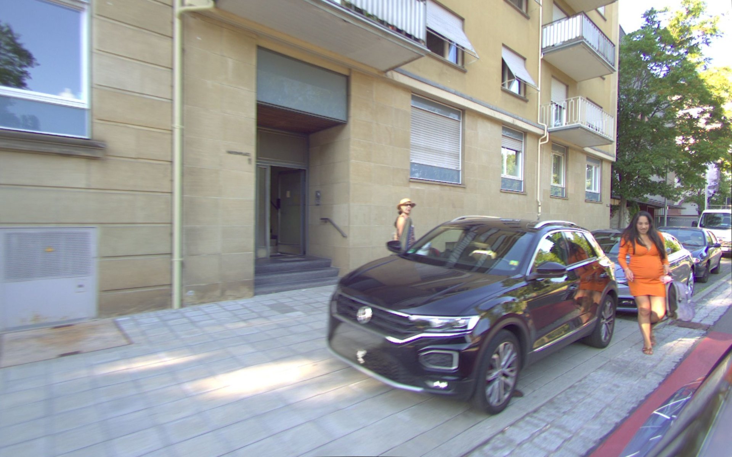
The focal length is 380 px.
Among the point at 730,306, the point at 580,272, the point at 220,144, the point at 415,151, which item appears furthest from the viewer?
the point at 415,151

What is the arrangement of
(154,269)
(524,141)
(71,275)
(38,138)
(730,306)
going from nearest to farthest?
1. (38,138)
2. (71,275)
3. (154,269)
4. (730,306)
5. (524,141)

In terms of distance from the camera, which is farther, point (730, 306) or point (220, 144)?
point (730, 306)

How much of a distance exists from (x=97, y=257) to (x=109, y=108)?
6.51 ft

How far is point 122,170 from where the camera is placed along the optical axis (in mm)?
5328

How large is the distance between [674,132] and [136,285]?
2499cm

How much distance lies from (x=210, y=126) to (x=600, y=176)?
19.6 m

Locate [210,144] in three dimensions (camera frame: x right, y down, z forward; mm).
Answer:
(-2438, -1243, 6129)

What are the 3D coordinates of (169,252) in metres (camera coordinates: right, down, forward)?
(-2.93, 0.42, 5.77)

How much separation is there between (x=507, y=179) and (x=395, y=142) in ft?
18.4

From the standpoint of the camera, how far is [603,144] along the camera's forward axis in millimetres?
19042

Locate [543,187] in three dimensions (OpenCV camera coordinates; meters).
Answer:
(6.94, -1.35, 14.42)

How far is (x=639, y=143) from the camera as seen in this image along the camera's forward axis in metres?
21.6

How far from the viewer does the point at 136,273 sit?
5.49m

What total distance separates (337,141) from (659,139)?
23.0 meters

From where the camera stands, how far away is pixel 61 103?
5.00 metres

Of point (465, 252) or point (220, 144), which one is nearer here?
point (465, 252)

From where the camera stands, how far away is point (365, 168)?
8.38m

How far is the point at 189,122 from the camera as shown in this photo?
5926 mm

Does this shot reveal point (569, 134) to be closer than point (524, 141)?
No

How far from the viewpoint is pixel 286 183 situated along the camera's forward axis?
9.89 meters

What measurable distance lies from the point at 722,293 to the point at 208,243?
1072 centimetres

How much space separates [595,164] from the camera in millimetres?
18800
